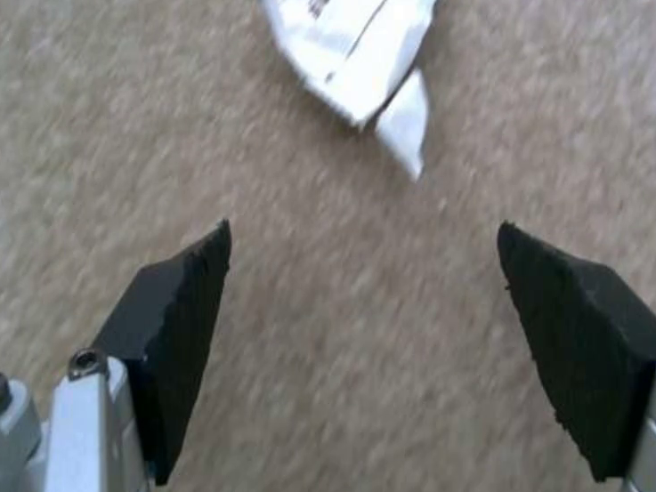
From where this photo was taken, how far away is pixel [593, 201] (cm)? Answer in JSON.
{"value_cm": 13.9}
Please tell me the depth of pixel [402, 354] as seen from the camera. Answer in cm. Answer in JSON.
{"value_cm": 12.4}
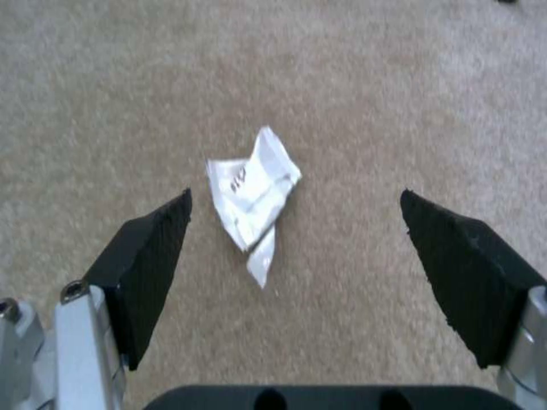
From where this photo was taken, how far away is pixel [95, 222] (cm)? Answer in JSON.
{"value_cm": 22.5}
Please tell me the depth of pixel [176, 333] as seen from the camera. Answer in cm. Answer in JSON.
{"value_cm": 19.2}
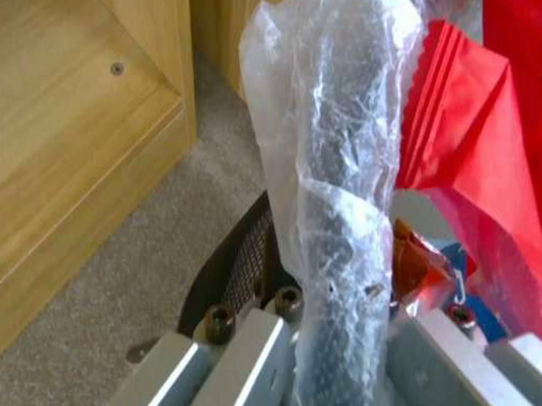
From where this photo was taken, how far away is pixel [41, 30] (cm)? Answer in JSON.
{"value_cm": 40.0}
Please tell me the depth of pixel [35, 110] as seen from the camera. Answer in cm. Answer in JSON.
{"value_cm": 37.0}
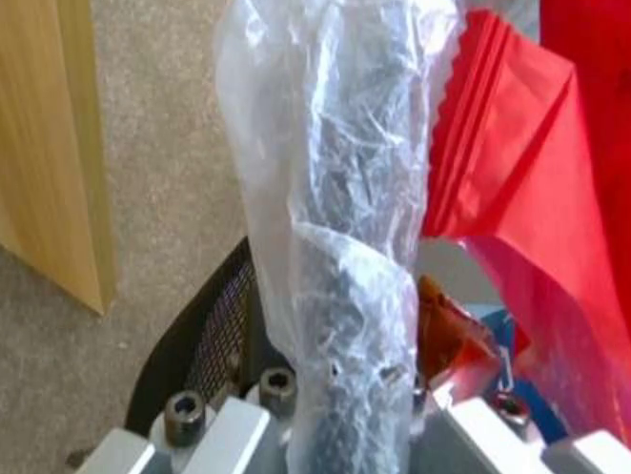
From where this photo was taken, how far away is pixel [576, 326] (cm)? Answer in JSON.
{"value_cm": 13.9}
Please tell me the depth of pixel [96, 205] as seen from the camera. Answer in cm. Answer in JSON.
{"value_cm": 32.3}
